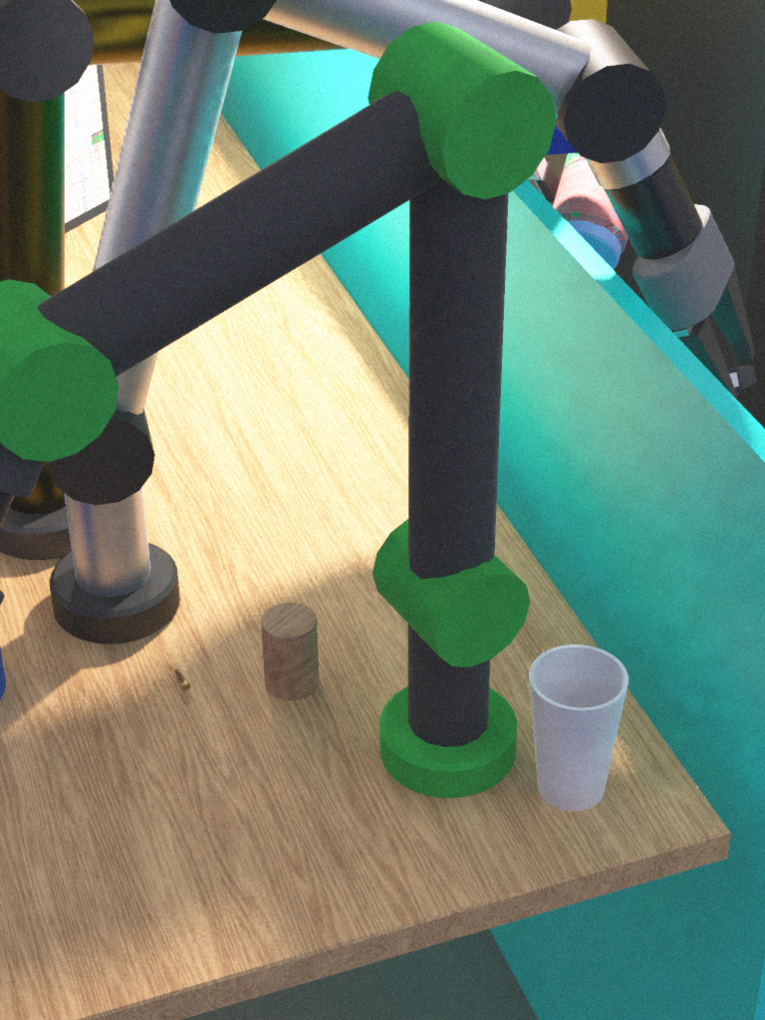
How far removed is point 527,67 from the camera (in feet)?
4.544

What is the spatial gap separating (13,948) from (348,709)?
0.327m

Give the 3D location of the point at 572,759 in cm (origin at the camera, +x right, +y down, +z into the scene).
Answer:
(13.5, 17.8, 135.1)

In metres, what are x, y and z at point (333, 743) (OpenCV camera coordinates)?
(-0.038, 0.179, 1.449)

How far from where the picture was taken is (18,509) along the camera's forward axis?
1.633 meters

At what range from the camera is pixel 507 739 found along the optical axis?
1402 millimetres

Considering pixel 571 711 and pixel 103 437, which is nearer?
pixel 571 711

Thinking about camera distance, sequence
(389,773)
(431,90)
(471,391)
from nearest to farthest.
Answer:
(431,90)
(471,391)
(389,773)

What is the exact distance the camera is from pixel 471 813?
1389 mm

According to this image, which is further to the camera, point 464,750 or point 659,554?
point 659,554

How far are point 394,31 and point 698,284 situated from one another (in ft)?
1.099

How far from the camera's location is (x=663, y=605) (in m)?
1.498

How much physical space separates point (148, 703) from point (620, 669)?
1.246 ft

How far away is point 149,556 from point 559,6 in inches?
21.97

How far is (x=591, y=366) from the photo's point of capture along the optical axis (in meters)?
1.534

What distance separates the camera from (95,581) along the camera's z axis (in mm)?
1532

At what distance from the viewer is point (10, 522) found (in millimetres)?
1622

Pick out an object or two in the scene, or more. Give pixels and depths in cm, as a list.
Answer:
- cylinder [290, 650]: 145.7 cm
- plug [742, 377]: 158.6 cm
